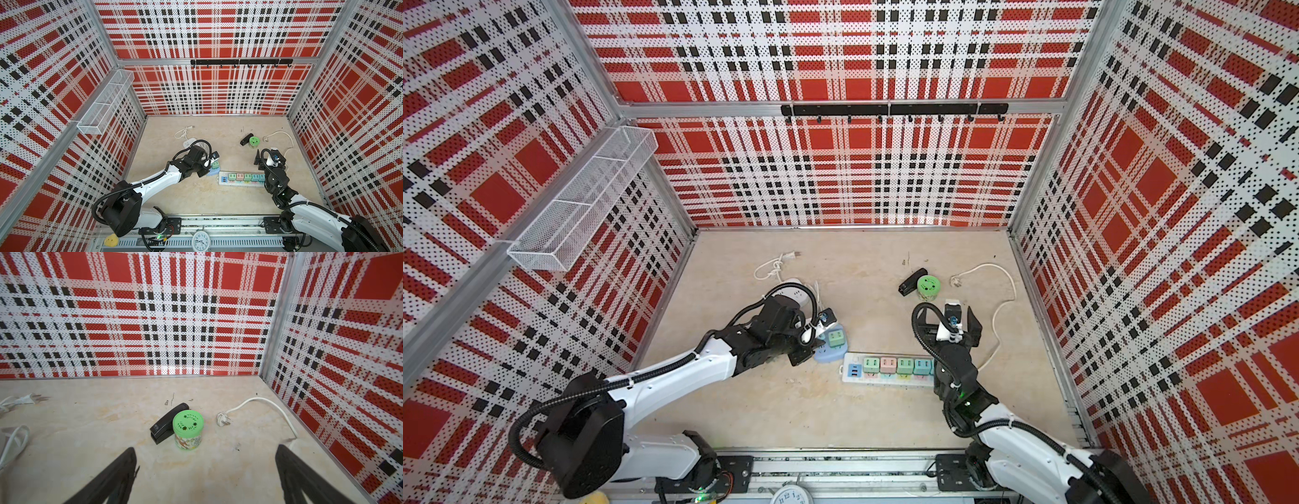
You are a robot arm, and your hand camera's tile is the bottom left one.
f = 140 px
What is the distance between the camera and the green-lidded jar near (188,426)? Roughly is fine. Approx. 0.30 m.
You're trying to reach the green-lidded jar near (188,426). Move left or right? Left.
